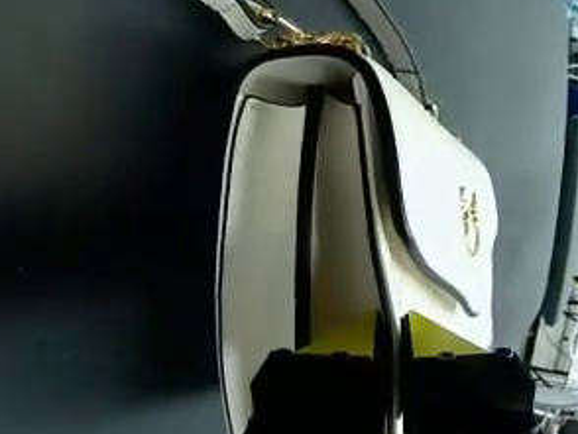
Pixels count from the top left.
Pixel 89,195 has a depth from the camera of 12.8 centimeters.
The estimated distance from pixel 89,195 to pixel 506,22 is 42.9 centimeters.
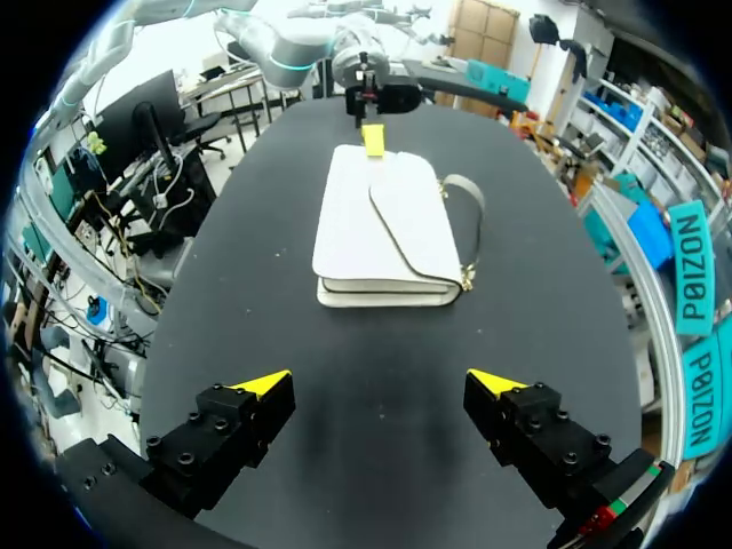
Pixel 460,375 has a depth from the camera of 20.7 centimeters.
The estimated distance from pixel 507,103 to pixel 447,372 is 151.0 centimeters.
